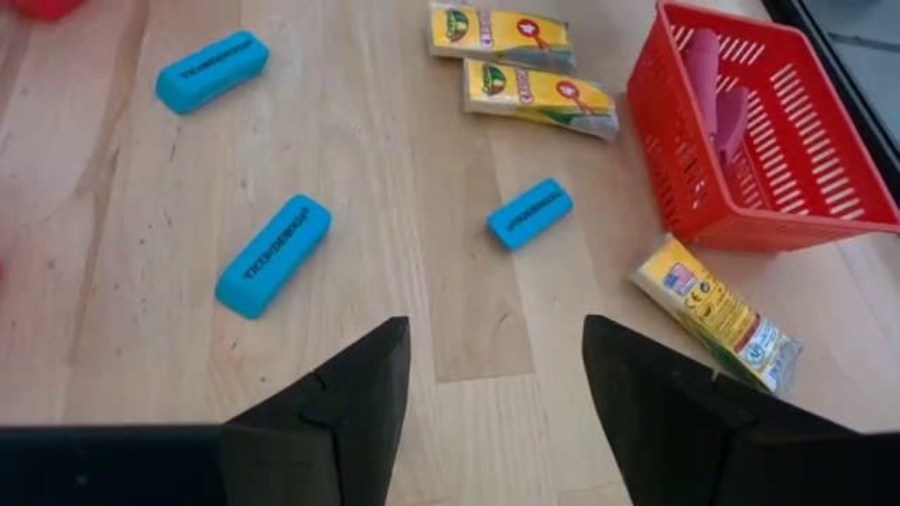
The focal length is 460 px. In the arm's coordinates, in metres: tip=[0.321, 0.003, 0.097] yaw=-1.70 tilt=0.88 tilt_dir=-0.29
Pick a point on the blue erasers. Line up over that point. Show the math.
Blue erasers: pixel (274, 253)
Going straight down, the gripper lands at: (430, 411)
Gap right in the image ≈ -0.073 m
Gap up in the image ≈ 0.060 m
Image right, in the arm's axes = (cos(yaw), sin(yaw)) = (cos(-1.70), sin(-1.70)) = (-0.129, -0.992)
Image up, in the arm's axes = (-sin(yaw), cos(yaw)) = (0.992, -0.129)
Move = gap right × image right + gap up × image up = -0.073 × (-0.129, -0.992) + 0.060 × (0.992, -0.129) = (0.069, 0.065) m
New position = tip + move = (0.321, 0.003) + (0.069, 0.065) = (0.390, 0.068) m
Distance to move = √(0.069² + 0.065²) = 0.095 m
Already lined up (within 0.02 m)? 0.095 ≥ 0.02, so no
